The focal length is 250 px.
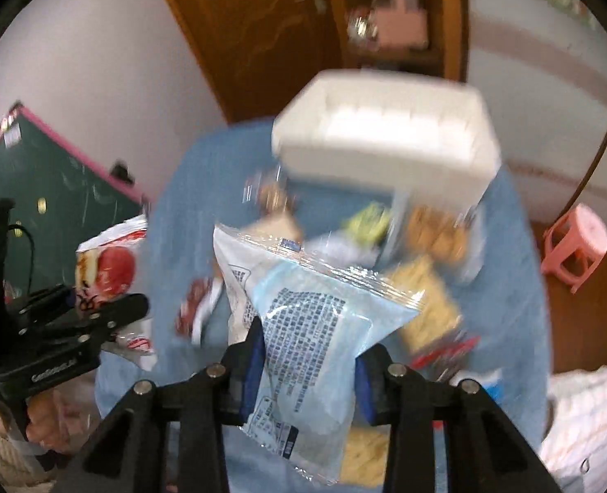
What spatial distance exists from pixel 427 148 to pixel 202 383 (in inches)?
17.69

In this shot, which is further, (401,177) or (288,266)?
(401,177)

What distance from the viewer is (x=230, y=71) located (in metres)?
1.215

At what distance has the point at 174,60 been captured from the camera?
968 millimetres

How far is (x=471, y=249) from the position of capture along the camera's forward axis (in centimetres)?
23.4

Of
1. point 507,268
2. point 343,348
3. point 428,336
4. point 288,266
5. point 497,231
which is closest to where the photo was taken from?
point 343,348

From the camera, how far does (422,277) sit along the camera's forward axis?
0.236 metres

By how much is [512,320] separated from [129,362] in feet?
1.727

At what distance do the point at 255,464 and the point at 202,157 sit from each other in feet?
1.856

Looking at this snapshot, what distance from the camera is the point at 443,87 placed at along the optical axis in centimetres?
33.8

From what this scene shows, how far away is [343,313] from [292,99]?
1.567 meters

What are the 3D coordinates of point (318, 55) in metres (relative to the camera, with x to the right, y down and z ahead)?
(0.077, -1.033, 1.065)

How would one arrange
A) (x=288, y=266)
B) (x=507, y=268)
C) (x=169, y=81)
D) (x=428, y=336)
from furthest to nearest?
(x=169, y=81) > (x=507, y=268) > (x=428, y=336) > (x=288, y=266)

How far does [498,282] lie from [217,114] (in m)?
1.725

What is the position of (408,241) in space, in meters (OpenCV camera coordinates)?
(0.116, -0.006, 0.260)

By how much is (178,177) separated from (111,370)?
1.354ft

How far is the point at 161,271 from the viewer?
36.3 centimetres

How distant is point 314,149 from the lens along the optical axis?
31.5cm

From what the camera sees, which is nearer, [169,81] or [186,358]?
[186,358]

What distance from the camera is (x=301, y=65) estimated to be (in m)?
1.136

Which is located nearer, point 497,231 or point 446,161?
point 446,161

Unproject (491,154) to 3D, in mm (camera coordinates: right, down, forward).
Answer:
(244, -123, 245)

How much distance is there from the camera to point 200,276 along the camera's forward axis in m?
0.339
